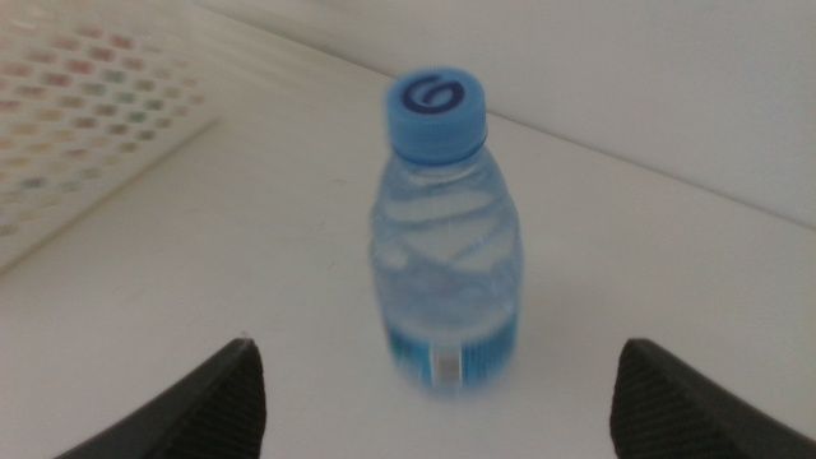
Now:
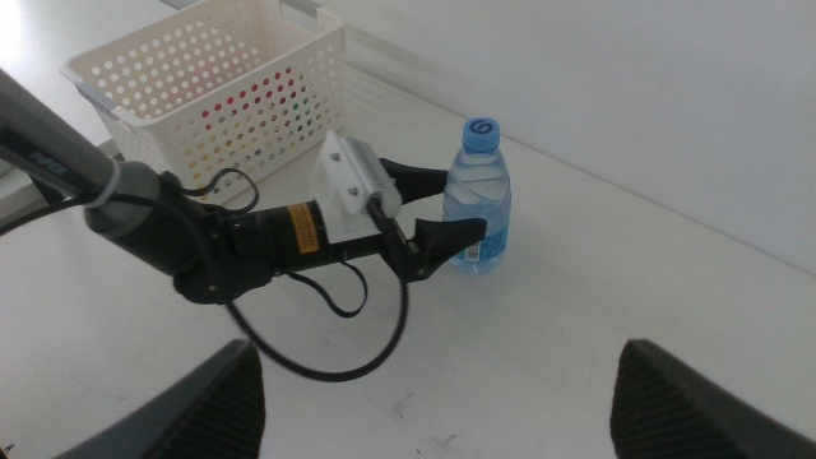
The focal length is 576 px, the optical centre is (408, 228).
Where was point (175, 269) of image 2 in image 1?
moved
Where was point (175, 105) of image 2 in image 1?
out of view
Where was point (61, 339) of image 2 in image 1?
out of view
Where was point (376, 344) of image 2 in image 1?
out of view
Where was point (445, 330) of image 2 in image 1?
out of view
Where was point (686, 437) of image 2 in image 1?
on the gripper
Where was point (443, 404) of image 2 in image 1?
out of view
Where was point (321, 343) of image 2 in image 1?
out of view
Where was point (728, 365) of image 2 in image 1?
out of view
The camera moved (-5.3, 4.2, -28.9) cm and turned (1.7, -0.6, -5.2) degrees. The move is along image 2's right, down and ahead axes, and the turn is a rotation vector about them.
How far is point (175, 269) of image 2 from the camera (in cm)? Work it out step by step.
In image 1: it moved, so can't triangulate
Estimated depth: about 41.6 cm
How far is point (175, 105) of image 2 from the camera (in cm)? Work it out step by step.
In image 1: out of view, so can't triangulate
Estimated depth: about 72.6 cm
